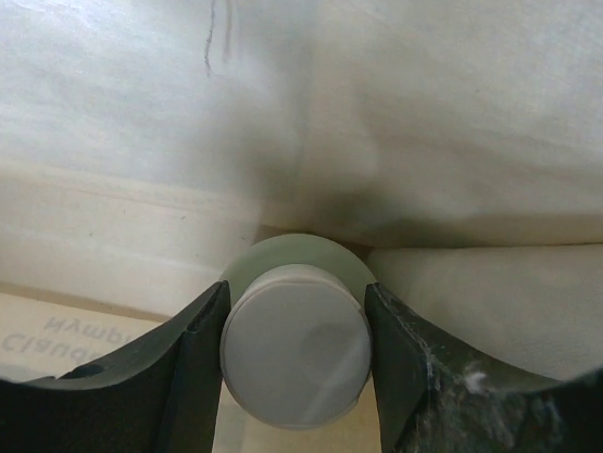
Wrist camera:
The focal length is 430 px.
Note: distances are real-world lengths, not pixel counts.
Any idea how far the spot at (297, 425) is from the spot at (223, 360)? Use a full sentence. The spot at (297, 425) and the spot at (223, 360) are 29 mm apart.
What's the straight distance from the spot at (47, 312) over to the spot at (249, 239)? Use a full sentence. A straight line from the spot at (47, 312) to the spot at (249, 239) would be 130 mm long.
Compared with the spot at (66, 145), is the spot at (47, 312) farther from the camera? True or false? True
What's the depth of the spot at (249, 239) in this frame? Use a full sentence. In camera coordinates, the spot at (249, 239) has a depth of 275 mm.
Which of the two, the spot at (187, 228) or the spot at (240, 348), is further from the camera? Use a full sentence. Of the spot at (187, 228) and the spot at (240, 348), the more remote from the camera is the spot at (187, 228).
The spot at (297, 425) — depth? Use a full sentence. Judging by eye, the spot at (297, 425) is 120 mm from the camera.
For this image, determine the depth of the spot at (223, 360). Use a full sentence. In this image, the depth of the spot at (223, 360) is roughly 118 mm.
